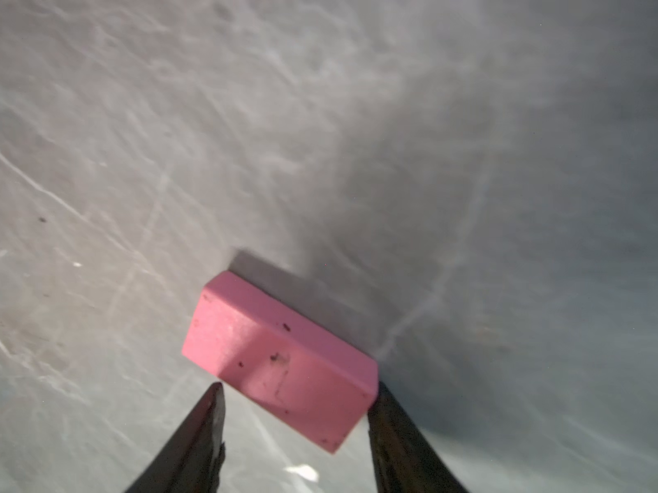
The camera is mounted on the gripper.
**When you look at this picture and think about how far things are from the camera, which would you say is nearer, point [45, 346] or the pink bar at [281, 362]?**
Closer: the pink bar at [281, 362]

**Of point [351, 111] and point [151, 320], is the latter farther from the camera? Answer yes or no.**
yes

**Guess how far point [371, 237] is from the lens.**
It's about 0.086 m away.

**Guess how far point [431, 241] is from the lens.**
About 0.084 m from the camera.

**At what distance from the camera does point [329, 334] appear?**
I'd say 0.093 m.

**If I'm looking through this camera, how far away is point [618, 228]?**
Roughly 0.076 m from the viewpoint.

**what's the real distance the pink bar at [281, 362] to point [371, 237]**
Best guess: 0.046 m.

